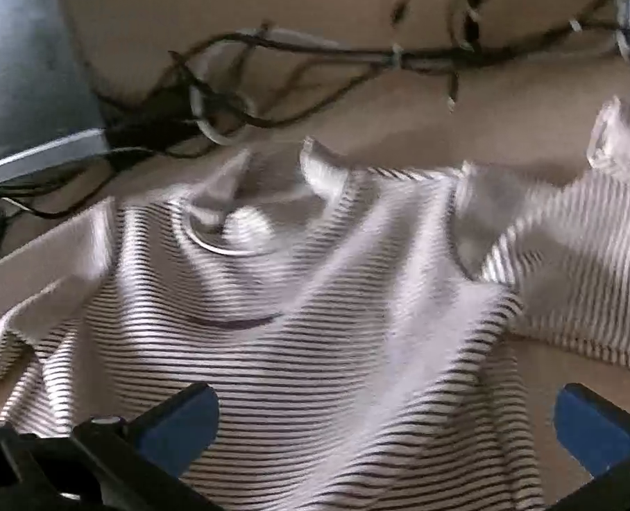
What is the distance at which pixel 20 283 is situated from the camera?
13.03 inches

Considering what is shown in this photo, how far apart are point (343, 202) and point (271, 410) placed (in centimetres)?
13.5

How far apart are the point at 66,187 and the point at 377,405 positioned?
0.414 m

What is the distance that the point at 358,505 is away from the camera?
0.530 ft

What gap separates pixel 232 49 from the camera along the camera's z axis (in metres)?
0.397

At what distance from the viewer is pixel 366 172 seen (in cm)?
31.2

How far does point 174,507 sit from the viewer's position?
0.064m

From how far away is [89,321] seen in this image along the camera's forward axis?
11.57 inches

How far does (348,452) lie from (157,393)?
11.0 centimetres

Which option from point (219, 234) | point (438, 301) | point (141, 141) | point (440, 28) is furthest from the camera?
point (141, 141)

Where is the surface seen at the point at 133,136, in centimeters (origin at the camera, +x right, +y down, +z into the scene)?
(-17.1, -11.0, 45.5)

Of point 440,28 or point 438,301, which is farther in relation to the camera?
point 440,28

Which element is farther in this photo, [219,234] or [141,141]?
[141,141]

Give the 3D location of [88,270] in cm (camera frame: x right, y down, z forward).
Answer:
(-15.9, 1.0, 33.9)

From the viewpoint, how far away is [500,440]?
0.180 metres

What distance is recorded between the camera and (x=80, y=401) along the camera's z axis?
233 mm

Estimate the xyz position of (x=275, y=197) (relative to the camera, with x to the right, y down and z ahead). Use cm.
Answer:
(-2.6, -3.7, 32.9)

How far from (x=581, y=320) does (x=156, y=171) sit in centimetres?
36.8

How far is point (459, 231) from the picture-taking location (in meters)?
0.264

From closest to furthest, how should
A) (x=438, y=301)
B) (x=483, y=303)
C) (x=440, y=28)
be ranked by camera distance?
(x=483, y=303) → (x=438, y=301) → (x=440, y=28)

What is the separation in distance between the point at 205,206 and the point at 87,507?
0.941ft

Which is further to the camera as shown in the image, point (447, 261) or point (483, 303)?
point (447, 261)

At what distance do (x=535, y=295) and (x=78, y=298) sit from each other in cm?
27.5
